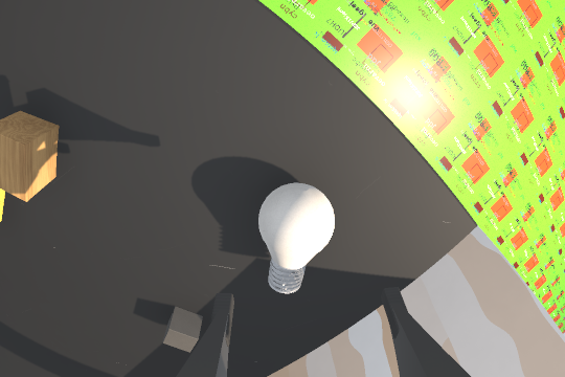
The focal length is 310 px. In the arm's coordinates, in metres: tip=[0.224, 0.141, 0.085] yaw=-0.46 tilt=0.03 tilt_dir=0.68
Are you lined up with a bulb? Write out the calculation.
Bulb: at (294, 231)
Going straight down, the gripper lands at: (300, 229)
Error right in the picture ≈ -0.004 m
Error up in the picture ≈ -0.002 m
Picture right, in the arm's axes = (cos(yaw), sin(yaw)) = (cos(-0.46), sin(-0.46)) = (0.896, -0.444)
Picture up, in the arm's axes = (-sin(yaw), cos(yaw)) = (0.444, 0.896)
Move = error right * picture right + error up * picture up = -0.004 * (0.896, -0.444) + (-0.002) * (0.444, 0.896) = (-0.004, 0.000) m
Target = tip + move = (0.224, 0.141) + (-0.004, 0.000) = (0.220, 0.141) m
Length of the move = sqrt((-0.004)^2 + 0.000^2) = 0.004 m
Lined up (within 0.02 m)? 0.004 < 0.02, so yes
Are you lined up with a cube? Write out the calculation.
Cube: at (183, 329)
Going straight down, the gripper lands at: (300, 229)
Error right in the picture ≈ -0.101 m
Error up in the picture ≈ -0.132 m
Picture right, in the arm's axes = (cos(yaw), sin(yaw)) = (cos(-0.46), sin(-0.46)) = (0.896, -0.444)
Picture up, in the arm's axes = (-sin(yaw), cos(yaw)) = (0.444, 0.896)
Move = error right * picture right + error up * picture up = -0.101 * (0.896, -0.444) + (-0.132) * (0.444, 0.896) = (-0.149, -0.073) m
Target = tip + move = (0.224, 0.141) + (-0.149, -0.073) = (0.075, 0.068) m
Length of the move = sqrt((-0.149)^2 + (-0.073)^2) = 0.166 m
Lined up (within 0.02 m)? 0.166 >= 0.02, so no
